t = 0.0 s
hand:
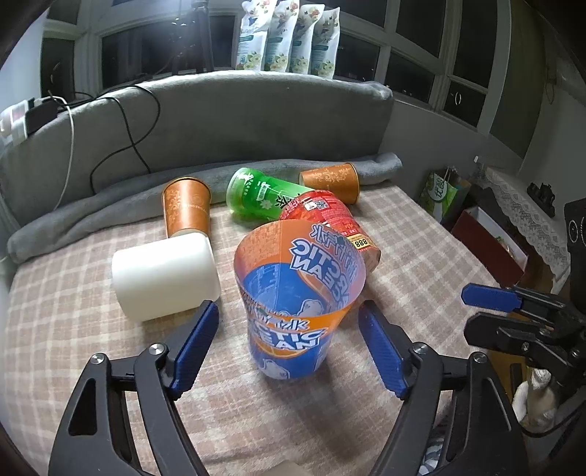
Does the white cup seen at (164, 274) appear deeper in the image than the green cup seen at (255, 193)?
No.
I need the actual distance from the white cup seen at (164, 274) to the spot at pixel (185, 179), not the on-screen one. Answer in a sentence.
Measured in 3D, the distance from the white cup seen at (164, 274) to the spot at pixel (185, 179) is 5.9 inches.
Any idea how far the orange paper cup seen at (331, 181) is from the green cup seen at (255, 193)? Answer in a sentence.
A straight line from the orange paper cup seen at (331, 181) to the green cup seen at (255, 193) would be 4.6 inches long.
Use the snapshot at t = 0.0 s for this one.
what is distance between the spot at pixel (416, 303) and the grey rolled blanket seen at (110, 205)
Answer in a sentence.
The straight-line distance between the spot at pixel (416, 303) and the grey rolled blanket seen at (110, 205) is 17.9 inches.
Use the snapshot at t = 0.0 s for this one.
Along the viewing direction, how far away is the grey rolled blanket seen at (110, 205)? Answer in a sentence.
The camera depth at the grey rolled blanket seen at (110, 205) is 10.4 inches.
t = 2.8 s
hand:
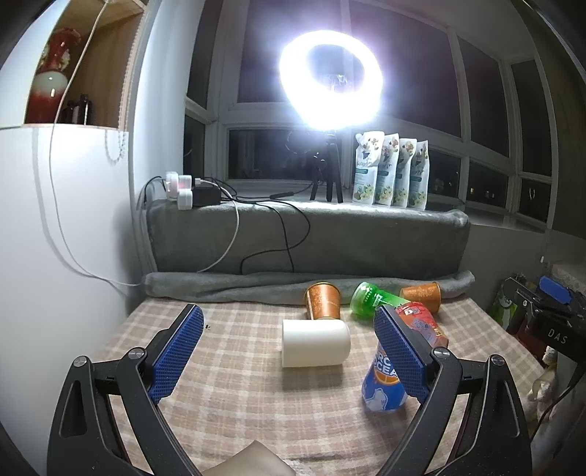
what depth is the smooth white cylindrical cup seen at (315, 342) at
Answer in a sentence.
Seen from the camera, the smooth white cylindrical cup seen at (315, 342) lies at a depth of 11.2 inches.
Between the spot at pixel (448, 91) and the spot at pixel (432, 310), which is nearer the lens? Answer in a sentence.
The spot at pixel (432, 310) and the spot at pixel (448, 91) differ in depth, and the closer of them is the spot at pixel (432, 310).
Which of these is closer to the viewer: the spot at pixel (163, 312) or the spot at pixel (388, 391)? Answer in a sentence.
Looking at the spot at pixel (163, 312) and the spot at pixel (388, 391), what sits nearer the lens is the spot at pixel (388, 391).
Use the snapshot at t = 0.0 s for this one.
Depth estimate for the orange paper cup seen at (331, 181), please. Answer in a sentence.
From the lens, the orange paper cup seen at (331, 181) is about 12.8 inches away.
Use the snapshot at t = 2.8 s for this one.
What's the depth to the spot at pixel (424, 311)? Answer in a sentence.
The distance between the camera and the spot at pixel (424, 311) comes out to 11.9 inches.
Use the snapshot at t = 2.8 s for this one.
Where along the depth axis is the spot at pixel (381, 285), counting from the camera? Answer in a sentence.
Relative to the camera, the spot at pixel (381, 285) sits at a depth of 18.3 inches.
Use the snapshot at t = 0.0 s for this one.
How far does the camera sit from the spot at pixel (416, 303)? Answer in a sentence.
The spot at pixel (416, 303) has a depth from the camera of 9.4 inches.
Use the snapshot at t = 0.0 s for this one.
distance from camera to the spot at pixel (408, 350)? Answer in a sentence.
Measured from the camera, the spot at pixel (408, 350) is 2.8 inches away.
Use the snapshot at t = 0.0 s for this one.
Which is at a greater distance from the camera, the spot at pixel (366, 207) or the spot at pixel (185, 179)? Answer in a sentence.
Seen from the camera, of the spot at pixel (366, 207) and the spot at pixel (185, 179) the further one is the spot at pixel (366, 207).
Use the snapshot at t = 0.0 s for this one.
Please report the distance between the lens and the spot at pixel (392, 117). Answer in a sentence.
The spot at pixel (392, 117) sits 16.4 inches from the camera.
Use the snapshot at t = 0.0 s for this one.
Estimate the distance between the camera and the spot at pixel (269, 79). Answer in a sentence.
The camera depth at the spot at pixel (269, 79) is 11.1 inches.
